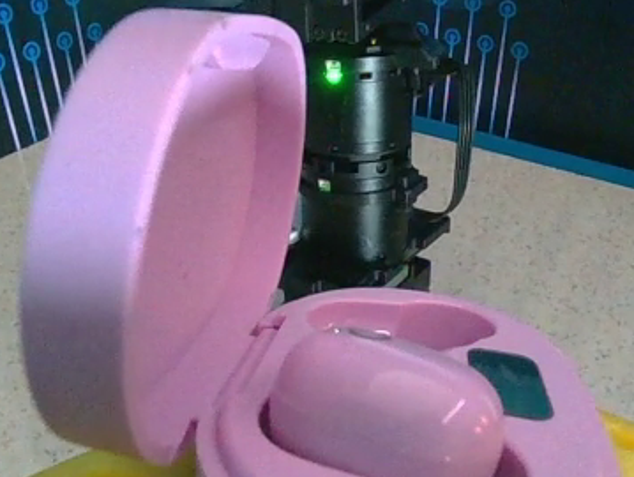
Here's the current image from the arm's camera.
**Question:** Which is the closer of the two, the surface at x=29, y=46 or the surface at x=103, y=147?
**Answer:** Between the surface at x=29, y=46 and the surface at x=103, y=147, the one more in the foreground is the surface at x=103, y=147.

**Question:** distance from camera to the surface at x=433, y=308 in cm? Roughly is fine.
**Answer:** In camera coordinates, the surface at x=433, y=308 has a depth of 9cm.

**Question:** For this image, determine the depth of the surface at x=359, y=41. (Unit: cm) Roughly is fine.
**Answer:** The depth of the surface at x=359, y=41 is 28cm.

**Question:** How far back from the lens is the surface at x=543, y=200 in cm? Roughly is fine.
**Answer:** The depth at the surface at x=543, y=200 is 59cm.

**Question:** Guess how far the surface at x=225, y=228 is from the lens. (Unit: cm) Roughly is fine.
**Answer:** From where the picture was taken, the surface at x=225, y=228 is about 9cm away.

